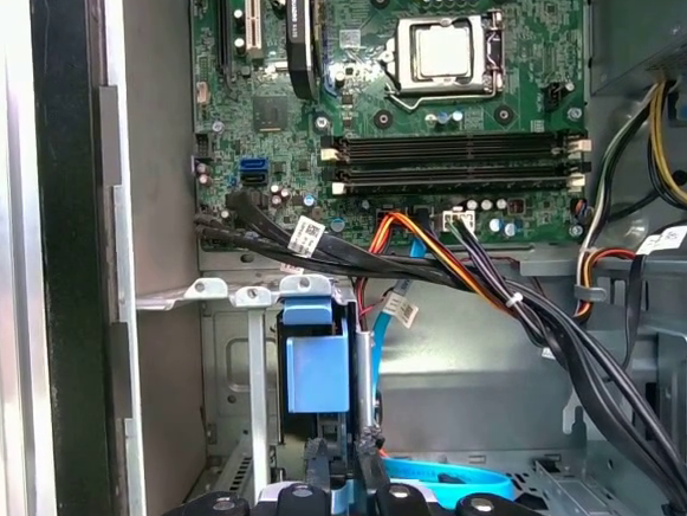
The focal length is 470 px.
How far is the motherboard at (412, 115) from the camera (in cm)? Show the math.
Actual size ≈ 24.5 cm
Endpoints: (194, 115), (583, 115)
Size in pixels = 583 - 194 = 389 px
Distance = focal length × actual size / size in pixels = 470 × 24.5 / 389 = 29.6 cm
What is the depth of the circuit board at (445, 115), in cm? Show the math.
Actual size ≈ 24.4 cm
Endpoints: (195, 115), (583, 115)
Size in pixels = 583 - 195 = 388 px
Distance = focal length × actual size / size in pixels = 470 × 24.4 / 388 = 29.6 cm
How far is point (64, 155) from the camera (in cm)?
14.4
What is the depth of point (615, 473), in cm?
27.5
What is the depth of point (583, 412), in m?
0.256
